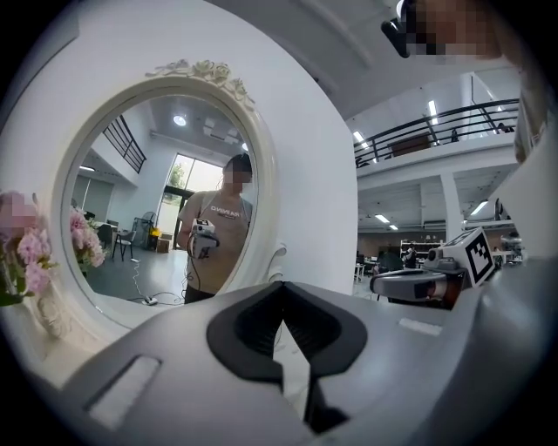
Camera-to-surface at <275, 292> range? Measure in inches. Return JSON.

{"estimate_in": 3.8}

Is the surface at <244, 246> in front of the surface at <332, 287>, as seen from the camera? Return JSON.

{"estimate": true}

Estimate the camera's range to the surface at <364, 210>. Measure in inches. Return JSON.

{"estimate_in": 149.3}

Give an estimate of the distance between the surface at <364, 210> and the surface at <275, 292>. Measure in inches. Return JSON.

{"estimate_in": 179.8}

